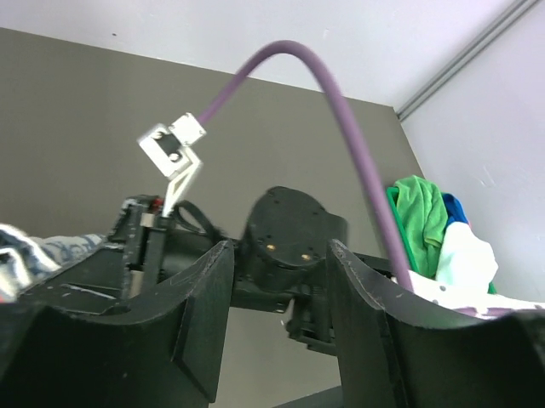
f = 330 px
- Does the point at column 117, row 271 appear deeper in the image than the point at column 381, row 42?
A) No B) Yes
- A
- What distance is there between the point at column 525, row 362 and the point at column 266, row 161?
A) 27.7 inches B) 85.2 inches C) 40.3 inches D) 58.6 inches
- A
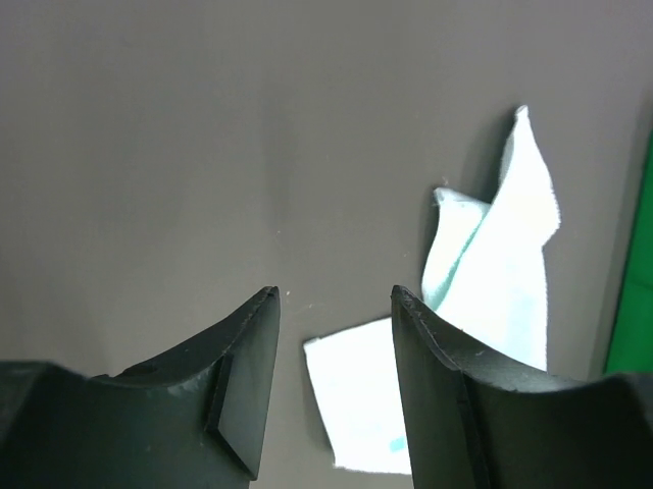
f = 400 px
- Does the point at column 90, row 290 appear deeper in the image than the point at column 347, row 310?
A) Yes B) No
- B
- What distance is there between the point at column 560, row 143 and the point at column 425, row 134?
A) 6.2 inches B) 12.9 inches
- A
